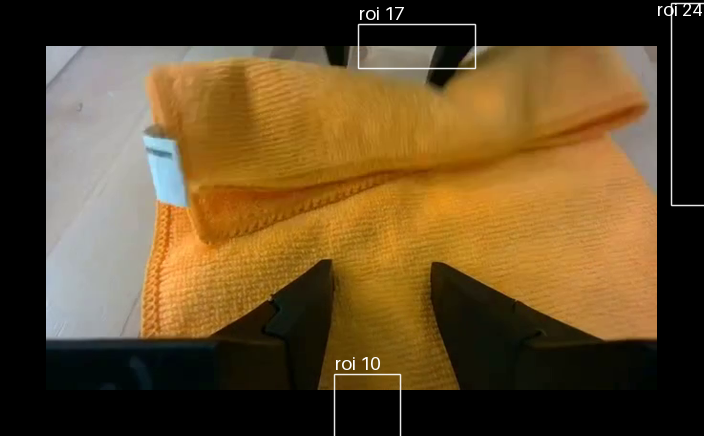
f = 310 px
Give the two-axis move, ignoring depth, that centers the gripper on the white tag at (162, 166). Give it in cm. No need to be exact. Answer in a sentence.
The move is 7 centimeters to the left and 4 centimeters up.
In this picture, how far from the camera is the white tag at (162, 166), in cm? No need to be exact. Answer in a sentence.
It's about 10 centimeters away.
